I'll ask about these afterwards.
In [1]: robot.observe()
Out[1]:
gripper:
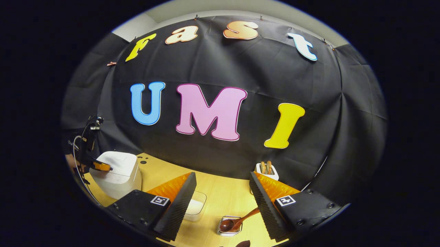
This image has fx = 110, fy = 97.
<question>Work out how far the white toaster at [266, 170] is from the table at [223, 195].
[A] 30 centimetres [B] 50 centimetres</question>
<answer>[A]</answer>
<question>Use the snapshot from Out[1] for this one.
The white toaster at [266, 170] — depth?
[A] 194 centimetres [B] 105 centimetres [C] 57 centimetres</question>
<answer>[C]</answer>
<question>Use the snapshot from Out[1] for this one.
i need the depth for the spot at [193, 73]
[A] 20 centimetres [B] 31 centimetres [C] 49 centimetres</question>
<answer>[C]</answer>
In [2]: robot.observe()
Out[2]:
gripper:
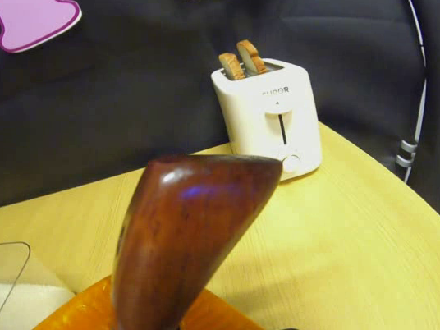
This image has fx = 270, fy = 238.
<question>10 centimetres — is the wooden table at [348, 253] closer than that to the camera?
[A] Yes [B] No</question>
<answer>[B]</answer>
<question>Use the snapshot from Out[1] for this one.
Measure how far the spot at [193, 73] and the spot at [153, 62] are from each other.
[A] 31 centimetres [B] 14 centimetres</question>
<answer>[A]</answer>
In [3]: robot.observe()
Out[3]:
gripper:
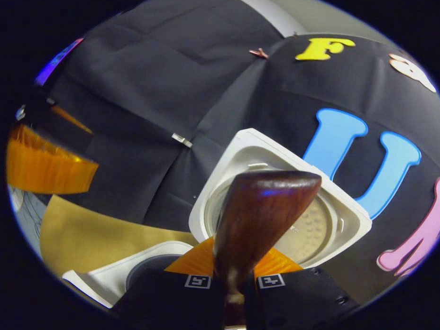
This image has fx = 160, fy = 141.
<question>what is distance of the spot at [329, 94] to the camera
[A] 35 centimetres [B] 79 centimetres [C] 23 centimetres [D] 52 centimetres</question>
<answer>[C]</answer>
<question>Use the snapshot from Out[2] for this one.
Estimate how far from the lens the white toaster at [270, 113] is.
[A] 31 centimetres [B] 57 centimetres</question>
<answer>[A]</answer>
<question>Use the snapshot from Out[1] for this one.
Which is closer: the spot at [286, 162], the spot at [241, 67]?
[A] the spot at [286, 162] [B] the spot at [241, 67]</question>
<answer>[B]</answer>
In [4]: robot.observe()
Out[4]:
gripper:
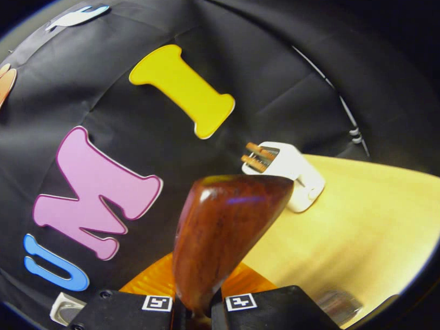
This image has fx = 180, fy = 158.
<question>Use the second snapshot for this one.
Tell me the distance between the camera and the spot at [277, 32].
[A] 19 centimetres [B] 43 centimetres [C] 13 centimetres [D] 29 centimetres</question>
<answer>[B]</answer>
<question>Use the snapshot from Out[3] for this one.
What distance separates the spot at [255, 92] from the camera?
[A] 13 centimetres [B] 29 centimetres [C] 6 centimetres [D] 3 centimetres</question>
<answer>[B]</answer>
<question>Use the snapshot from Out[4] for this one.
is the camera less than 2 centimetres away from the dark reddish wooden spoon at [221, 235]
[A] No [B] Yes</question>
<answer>[A]</answer>
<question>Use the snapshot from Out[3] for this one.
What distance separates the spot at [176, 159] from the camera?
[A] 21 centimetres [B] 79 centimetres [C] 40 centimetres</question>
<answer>[C]</answer>
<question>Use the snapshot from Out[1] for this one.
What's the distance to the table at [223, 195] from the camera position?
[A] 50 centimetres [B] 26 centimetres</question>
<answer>[A]</answer>
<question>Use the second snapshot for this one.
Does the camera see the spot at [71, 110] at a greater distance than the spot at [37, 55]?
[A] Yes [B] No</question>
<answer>[A]</answer>
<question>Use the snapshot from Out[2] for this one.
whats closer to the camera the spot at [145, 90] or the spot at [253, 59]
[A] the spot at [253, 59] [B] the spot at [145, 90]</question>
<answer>[A]</answer>
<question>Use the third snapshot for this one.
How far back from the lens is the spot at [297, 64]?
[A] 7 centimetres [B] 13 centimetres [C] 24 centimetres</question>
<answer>[C]</answer>
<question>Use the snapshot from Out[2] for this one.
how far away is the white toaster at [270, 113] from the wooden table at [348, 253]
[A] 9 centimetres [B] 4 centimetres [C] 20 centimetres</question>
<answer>[C]</answer>
